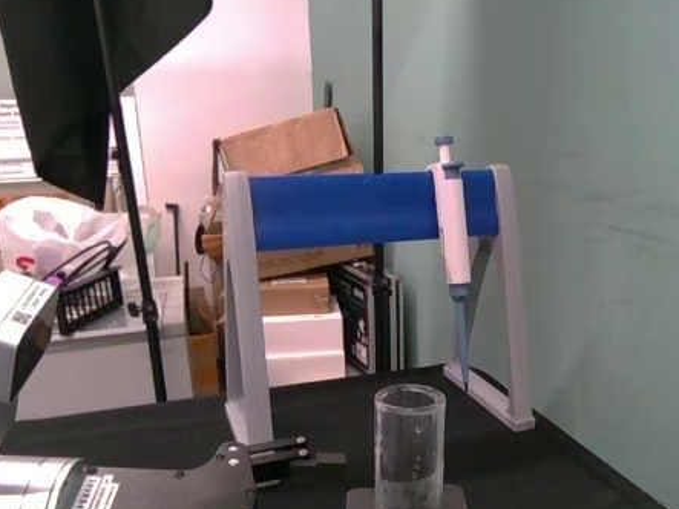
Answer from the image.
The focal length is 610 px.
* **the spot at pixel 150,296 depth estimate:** 112.7 centimeters
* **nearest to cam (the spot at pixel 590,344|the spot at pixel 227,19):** the spot at pixel 590,344
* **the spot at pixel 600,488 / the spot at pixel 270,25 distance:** 247.8 centimeters
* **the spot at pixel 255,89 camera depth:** 266.7 centimeters
